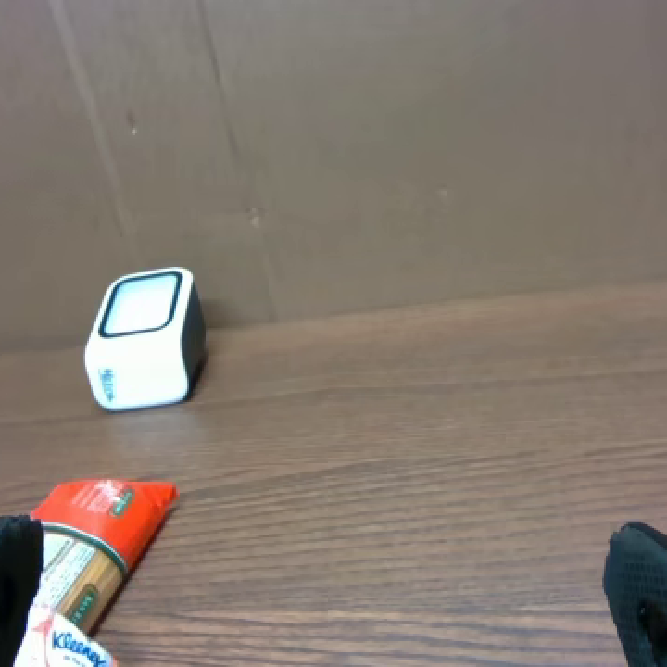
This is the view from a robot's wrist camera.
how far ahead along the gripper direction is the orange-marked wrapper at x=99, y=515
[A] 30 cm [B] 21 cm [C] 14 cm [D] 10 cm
[B]
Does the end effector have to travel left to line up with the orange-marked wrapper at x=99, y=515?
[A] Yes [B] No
[A]
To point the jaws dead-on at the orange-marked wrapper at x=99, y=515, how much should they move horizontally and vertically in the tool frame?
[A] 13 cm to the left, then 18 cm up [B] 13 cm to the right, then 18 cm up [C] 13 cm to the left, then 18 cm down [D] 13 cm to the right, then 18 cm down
[C]
